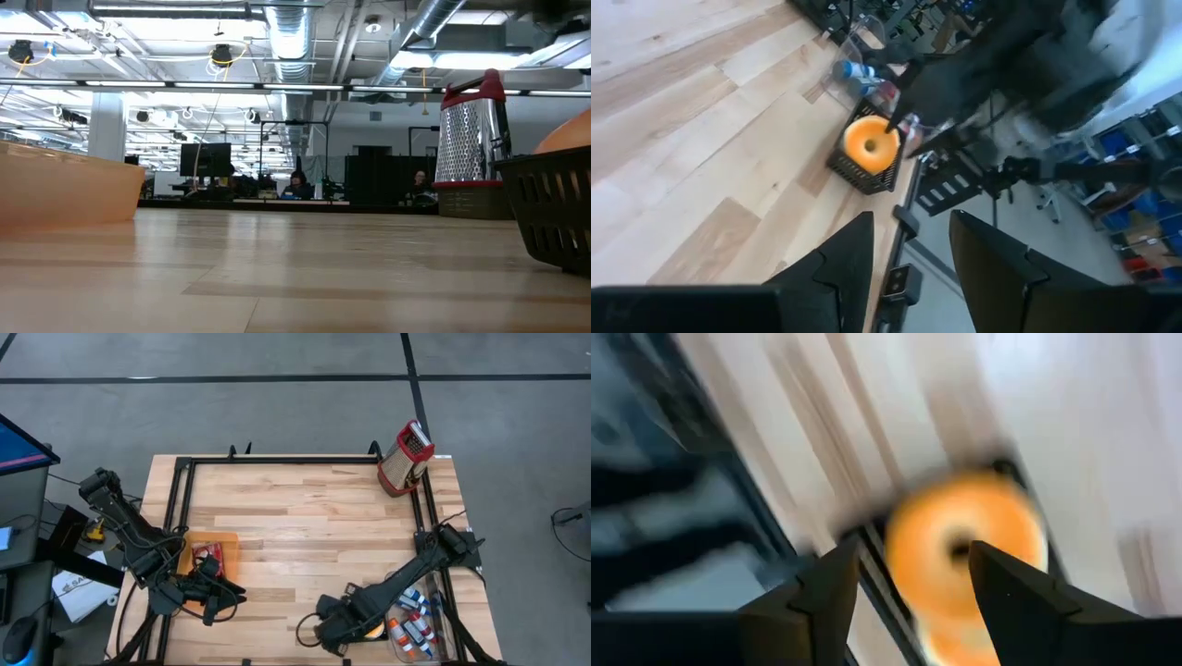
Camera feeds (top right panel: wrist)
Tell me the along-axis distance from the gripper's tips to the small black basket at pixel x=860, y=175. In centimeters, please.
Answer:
32.3cm
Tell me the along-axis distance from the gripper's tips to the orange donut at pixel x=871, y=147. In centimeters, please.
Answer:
33.4cm
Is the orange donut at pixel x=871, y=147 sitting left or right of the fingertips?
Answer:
Left
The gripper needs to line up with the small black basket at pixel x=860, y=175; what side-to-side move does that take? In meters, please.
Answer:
Left: 0.054m
